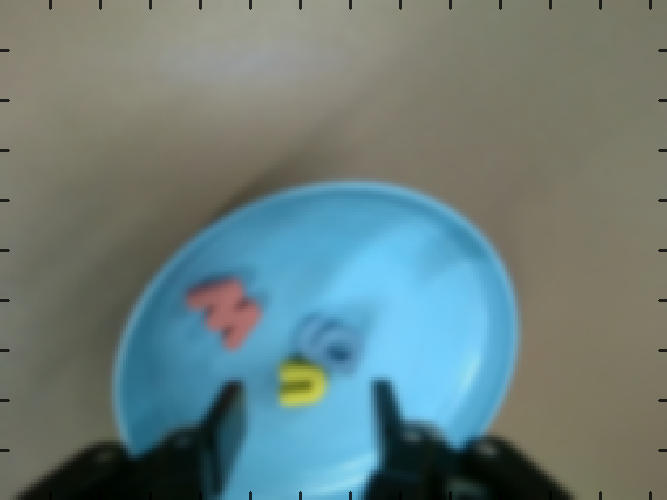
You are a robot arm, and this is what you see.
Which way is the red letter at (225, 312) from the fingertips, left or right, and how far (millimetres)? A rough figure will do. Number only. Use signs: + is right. -39
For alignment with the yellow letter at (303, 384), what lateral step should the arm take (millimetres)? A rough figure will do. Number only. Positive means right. -6
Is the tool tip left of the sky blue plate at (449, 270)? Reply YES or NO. YES
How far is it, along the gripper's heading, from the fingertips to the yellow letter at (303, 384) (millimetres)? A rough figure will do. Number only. 45
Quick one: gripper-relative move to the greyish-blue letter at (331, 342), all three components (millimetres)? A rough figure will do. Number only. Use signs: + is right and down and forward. +9, -8, +45
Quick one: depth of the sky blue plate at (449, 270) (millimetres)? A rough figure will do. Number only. 206
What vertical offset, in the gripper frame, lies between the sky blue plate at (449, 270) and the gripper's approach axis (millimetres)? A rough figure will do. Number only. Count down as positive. -45
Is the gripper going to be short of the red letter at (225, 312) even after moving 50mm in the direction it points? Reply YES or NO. NO
